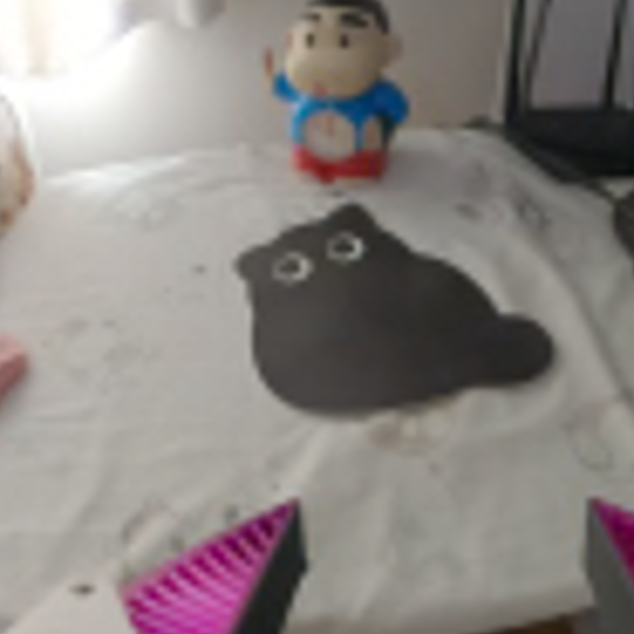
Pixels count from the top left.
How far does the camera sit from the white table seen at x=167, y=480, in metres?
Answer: It's about 0.432 metres away.
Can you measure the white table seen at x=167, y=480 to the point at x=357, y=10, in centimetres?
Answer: Close to 47.7 centimetres.
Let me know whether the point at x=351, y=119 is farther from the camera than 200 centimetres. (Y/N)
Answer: N
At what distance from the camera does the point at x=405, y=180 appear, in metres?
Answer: Depth: 0.694 metres.
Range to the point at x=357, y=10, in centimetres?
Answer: Looks like 55.7 centimetres.
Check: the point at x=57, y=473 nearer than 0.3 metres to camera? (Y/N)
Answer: N
